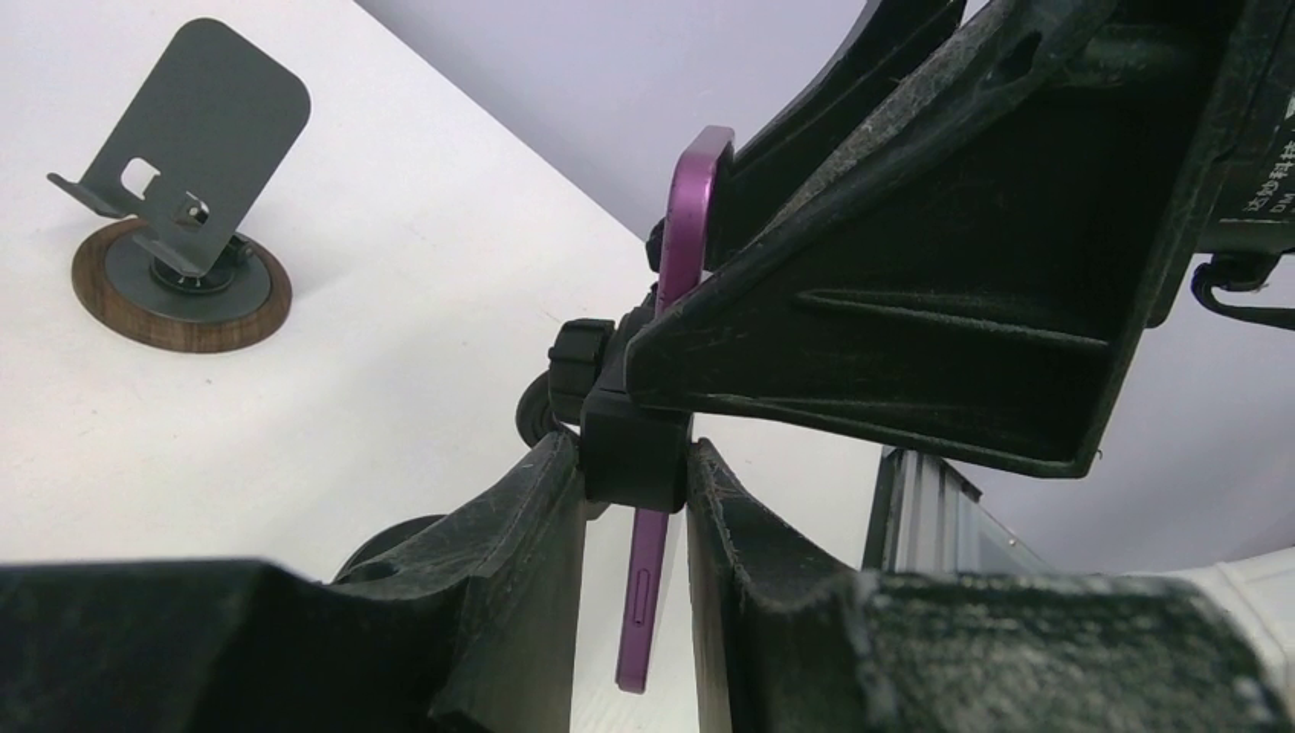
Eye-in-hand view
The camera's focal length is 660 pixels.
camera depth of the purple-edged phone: 121 mm
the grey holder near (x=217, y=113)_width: 67 mm
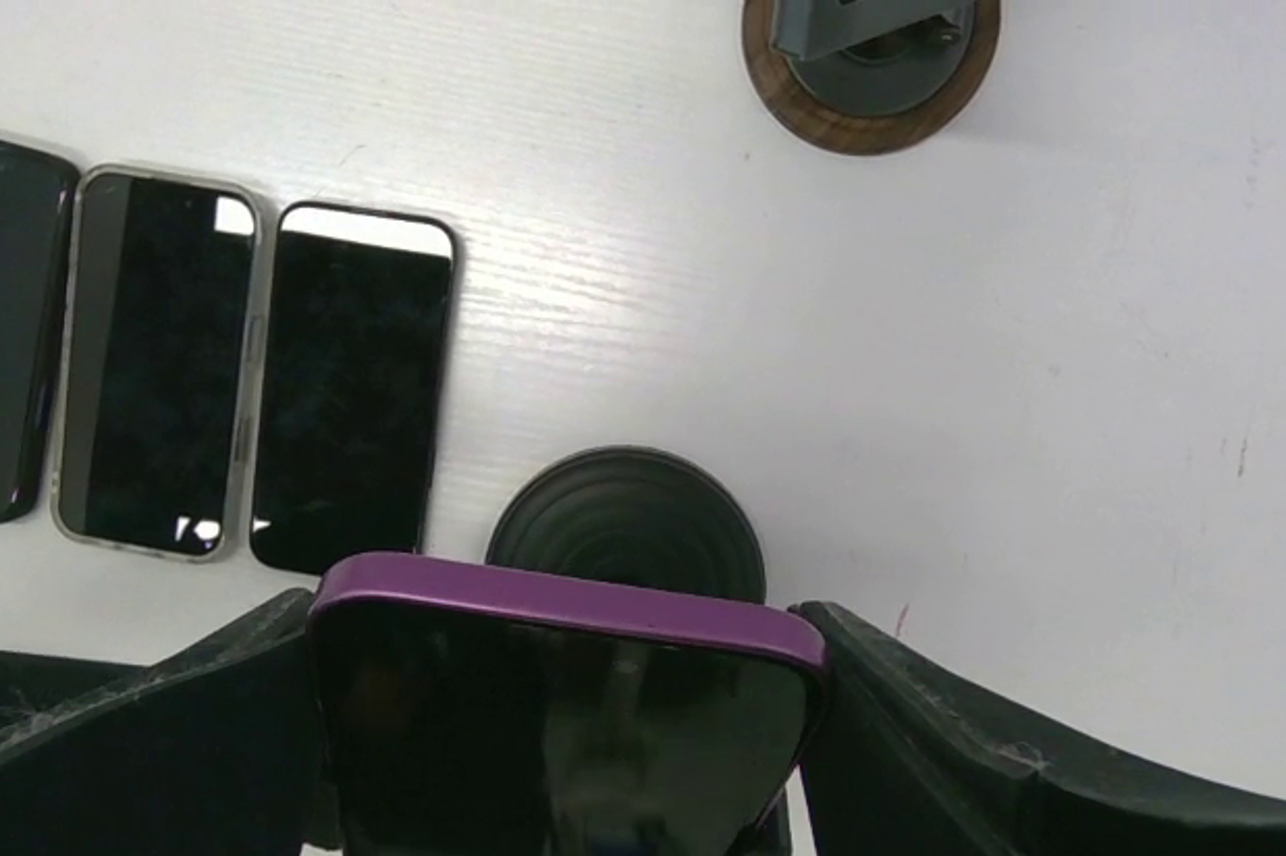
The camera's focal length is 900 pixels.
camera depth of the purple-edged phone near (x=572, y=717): 121 mm
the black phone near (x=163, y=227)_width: 72 mm
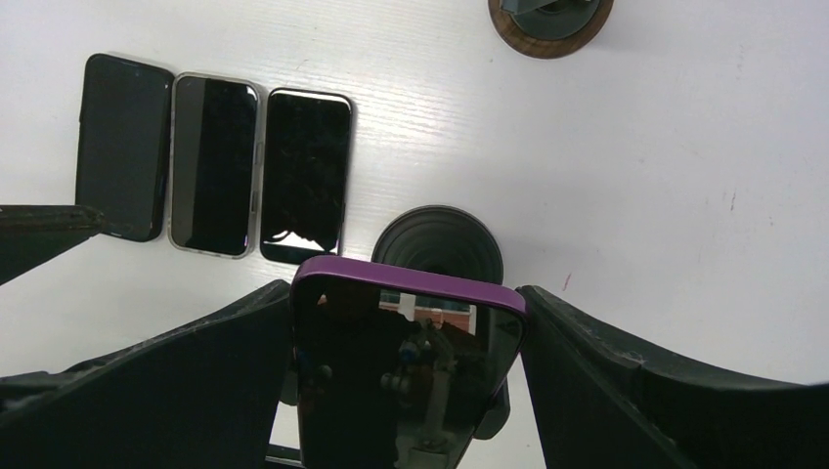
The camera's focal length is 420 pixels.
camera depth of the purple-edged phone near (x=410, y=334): 122 mm
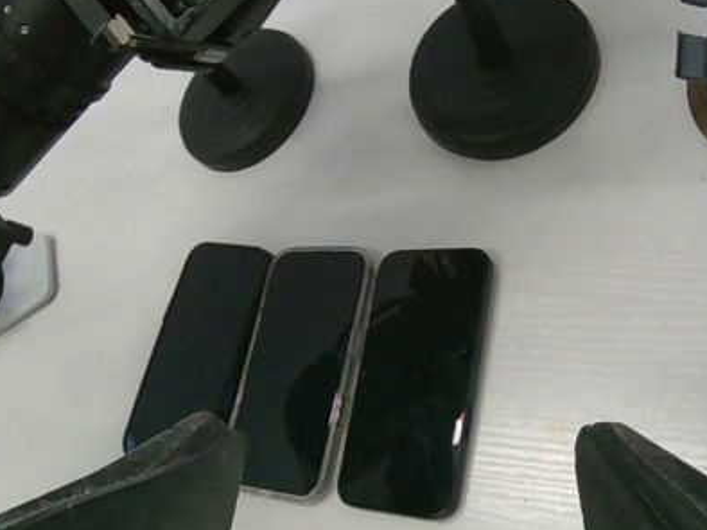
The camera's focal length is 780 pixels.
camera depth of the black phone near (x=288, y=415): 448 mm
